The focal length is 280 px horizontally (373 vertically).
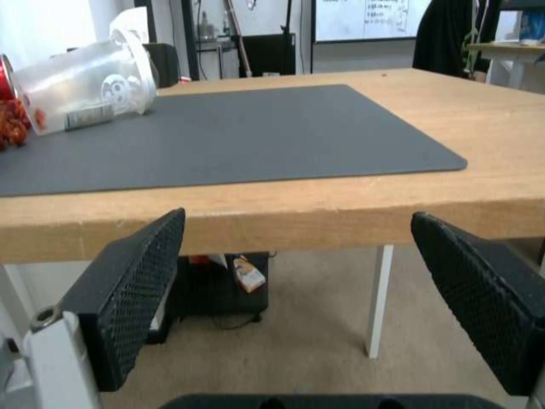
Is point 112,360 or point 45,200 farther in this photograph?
point 45,200

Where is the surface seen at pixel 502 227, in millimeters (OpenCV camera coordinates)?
(138, 11, 166)

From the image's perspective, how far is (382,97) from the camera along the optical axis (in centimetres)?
42.1

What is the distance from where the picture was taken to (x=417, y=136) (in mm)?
256

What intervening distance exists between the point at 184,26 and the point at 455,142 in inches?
52.59

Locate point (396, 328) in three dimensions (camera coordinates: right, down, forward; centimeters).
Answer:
(47.9, 36.6, 108.1)

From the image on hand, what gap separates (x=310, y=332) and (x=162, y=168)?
0.991 meters

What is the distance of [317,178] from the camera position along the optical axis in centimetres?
19.5

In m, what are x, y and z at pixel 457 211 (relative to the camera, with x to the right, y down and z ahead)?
(0.108, 0.003, 0.163)

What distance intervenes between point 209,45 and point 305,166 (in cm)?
168.2

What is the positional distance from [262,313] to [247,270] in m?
0.156

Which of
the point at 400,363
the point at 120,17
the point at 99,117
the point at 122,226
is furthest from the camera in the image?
the point at 400,363

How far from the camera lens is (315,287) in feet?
4.224

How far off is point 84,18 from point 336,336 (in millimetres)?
1105

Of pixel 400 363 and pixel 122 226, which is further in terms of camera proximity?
pixel 400 363

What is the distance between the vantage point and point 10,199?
19.2 centimetres

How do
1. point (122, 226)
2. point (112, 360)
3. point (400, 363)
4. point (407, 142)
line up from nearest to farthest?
point (112, 360) → point (122, 226) → point (407, 142) → point (400, 363)

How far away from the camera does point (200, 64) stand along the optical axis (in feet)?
5.538

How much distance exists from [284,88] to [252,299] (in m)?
0.767

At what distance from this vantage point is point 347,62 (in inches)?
106.53

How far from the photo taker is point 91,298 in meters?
0.069

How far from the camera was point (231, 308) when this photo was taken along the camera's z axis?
1108 mm
